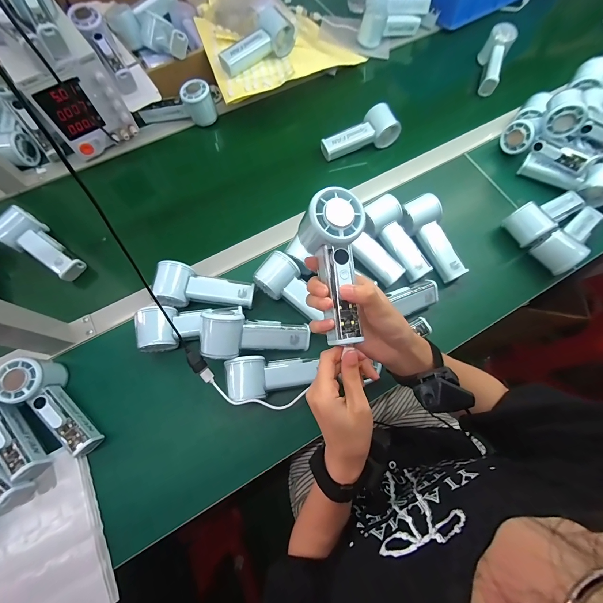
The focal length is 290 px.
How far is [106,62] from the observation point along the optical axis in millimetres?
529

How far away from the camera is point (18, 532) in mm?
364

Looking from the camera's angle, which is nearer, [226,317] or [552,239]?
[226,317]

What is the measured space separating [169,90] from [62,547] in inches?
29.79

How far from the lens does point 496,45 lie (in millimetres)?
652

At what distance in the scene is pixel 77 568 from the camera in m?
0.35

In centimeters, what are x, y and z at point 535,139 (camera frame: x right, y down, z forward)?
(44.2, -30.5, 54.2)

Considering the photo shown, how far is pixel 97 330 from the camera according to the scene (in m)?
0.46

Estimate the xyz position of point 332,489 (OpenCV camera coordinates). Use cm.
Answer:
(3.2, 19.7, 30.1)

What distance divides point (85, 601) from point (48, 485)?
142 mm

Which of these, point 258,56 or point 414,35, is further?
point 414,35

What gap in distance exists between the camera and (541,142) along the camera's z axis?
53.9 centimetres

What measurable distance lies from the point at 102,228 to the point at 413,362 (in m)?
0.80

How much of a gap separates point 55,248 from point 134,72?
38.9 cm

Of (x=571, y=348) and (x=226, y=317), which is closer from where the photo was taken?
(x=226, y=317)

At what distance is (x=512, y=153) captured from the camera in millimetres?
571

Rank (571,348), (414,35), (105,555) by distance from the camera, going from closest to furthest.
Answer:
(105,555), (414,35), (571,348)

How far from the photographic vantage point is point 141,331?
0.41 m

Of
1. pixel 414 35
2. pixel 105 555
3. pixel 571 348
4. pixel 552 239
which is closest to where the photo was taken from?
pixel 105 555

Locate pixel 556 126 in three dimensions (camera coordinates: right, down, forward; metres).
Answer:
(0.456, -0.313, 0.514)

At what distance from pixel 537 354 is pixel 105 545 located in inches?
49.33

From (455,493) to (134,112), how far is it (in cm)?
79.9

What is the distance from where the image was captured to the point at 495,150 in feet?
1.95
